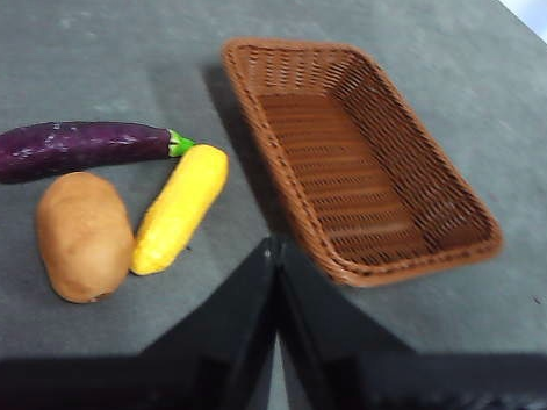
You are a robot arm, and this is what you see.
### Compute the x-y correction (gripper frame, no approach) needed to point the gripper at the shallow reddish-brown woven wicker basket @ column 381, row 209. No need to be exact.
The alignment correction needed for the shallow reddish-brown woven wicker basket @ column 381, row 209 in the gripper's own frame is 10 cm to the right and 17 cm down.

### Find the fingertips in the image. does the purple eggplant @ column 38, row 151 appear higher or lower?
The purple eggplant @ column 38, row 151 is higher in the image.

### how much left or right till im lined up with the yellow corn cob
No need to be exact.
I need to move sideways to line up with the yellow corn cob, and the move is 8 cm to the left.

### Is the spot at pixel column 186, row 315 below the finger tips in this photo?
Yes.

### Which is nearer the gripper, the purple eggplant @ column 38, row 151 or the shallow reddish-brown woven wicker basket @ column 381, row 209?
Out of the shallow reddish-brown woven wicker basket and the purple eggplant, the TCP is closer to the purple eggplant.

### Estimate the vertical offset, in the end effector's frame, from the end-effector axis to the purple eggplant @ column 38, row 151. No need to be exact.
The TCP, moving up or down in the end effector's frame to center on the purple eggplant @ column 38, row 151, needs to go 7 cm down.

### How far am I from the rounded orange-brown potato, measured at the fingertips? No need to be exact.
From the end effector fingertips to the rounded orange-brown potato it is 24 cm.

